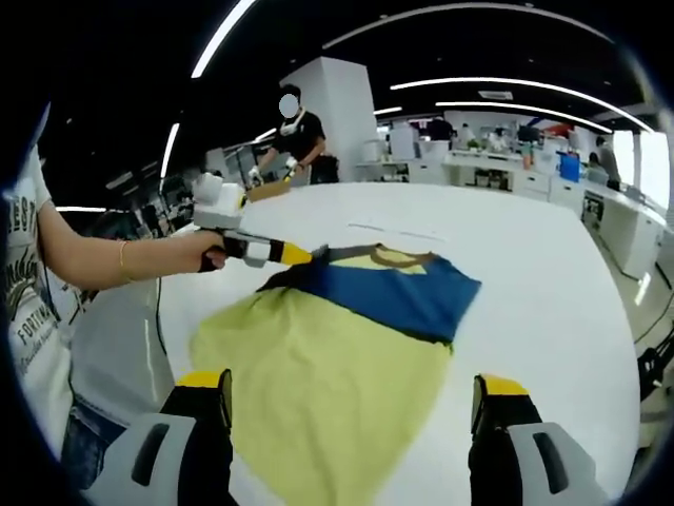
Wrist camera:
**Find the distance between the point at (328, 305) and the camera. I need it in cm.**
33.9

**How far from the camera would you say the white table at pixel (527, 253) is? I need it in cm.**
35.6

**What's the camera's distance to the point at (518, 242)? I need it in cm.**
39.5

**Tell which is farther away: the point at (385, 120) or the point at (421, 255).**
point at (385, 120)

